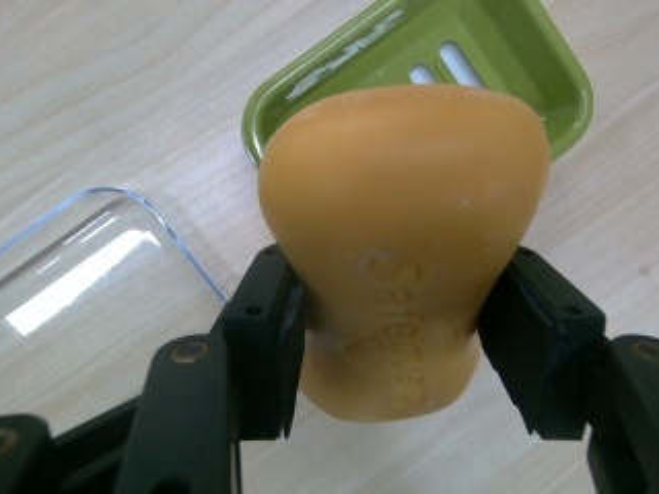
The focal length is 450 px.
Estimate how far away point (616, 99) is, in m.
0.223
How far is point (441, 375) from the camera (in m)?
0.096
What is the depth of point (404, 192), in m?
0.069
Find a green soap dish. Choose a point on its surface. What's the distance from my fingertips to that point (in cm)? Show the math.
Where the fingertips would meet: pixel (388, 276), depth ≈ 11.4 cm
Green soap dish: pixel (487, 44), depth ≈ 20.2 cm
Ahead = object depth − fingertip depth = 20.2 − 11.4 = 8.8 cm
Right of the fingertips ≈ 5.2 cm
Down from the fingertips ≈ -10.0 cm
Distance = √(ahead² + right² + down²) = √(8.8² + 5.2² + (-10.0)²) = 14.3 cm
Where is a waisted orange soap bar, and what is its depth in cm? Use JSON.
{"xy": [402, 169], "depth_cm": 6.8}
